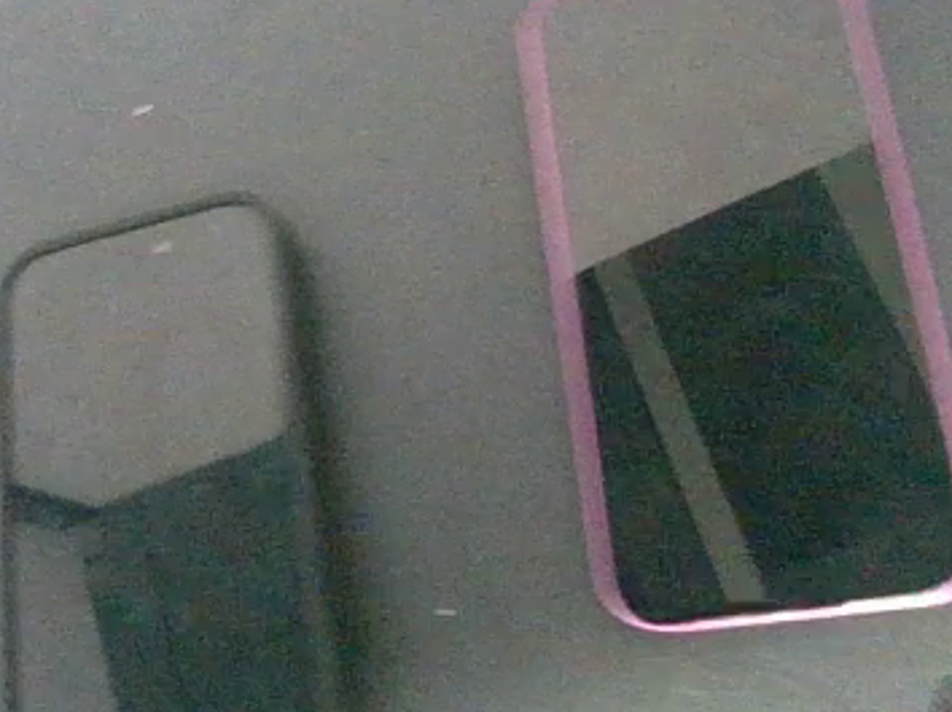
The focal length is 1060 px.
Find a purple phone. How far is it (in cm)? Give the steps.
Location: (773, 439)
Edges: (561, 335), (926, 254)
Span in pixels = sqrt((926 - 561)^2 + (335 - 254)^2) = 374 px
Actual span: about 7.7 cm
Distance from the camera = focal length * actual span / span in pixels = 1060 * 7.7 / 374 = 21.8 cm
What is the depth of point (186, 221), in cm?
26.2
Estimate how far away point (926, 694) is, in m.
0.195
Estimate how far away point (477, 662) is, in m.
0.217
